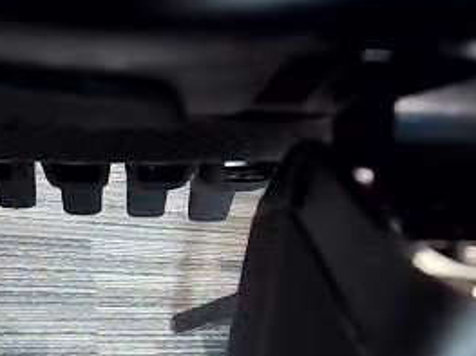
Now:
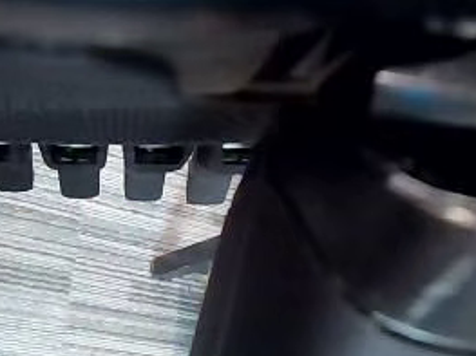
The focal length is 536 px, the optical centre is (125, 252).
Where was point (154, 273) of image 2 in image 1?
[176, 331]
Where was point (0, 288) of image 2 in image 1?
out of view
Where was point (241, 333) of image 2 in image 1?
on the gripper
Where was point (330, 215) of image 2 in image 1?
on the gripper
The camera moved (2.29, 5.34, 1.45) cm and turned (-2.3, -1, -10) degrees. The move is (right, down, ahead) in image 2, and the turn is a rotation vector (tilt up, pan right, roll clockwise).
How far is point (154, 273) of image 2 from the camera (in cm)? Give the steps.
Match in image 1: (176, 331)
Lens distortion: small
Without the rotation = (176, 331) rotated by (2.3, 1, 10) degrees = (173, 318)
Parallax in y = 318 - 273 = 45 px
Pixels from centre = 318 - 252 = 66 px
Depth = (focal length * move down - pixels from centre * move ahead) / parallax = (536 * 5.34 - 66 * 1.45) / 45 = (2862.24 - 95.7) / 45 = 2766.54 / 45 = 61.5 cm
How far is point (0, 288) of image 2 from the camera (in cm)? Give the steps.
Match in image 1: out of view, so can't triangulate
Depth ~ 56.1 cm
